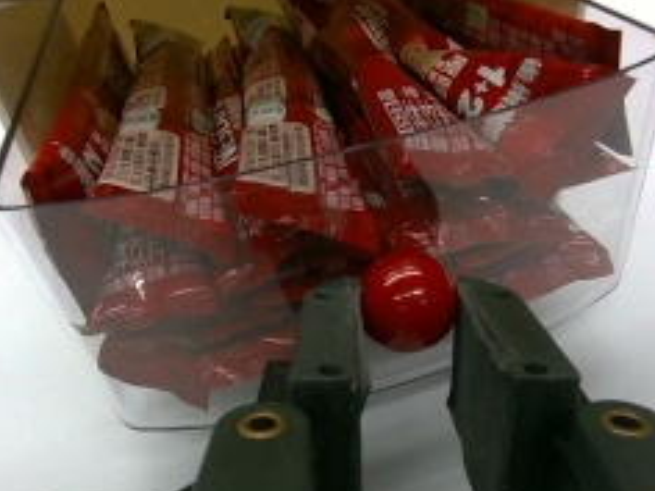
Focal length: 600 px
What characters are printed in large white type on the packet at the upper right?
1+2

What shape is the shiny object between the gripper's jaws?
It is round, like a ball.

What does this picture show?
A dark gripper's two jaws are on either side of a shiny red ball, in front of a clear plastic container filled with red stick packets.

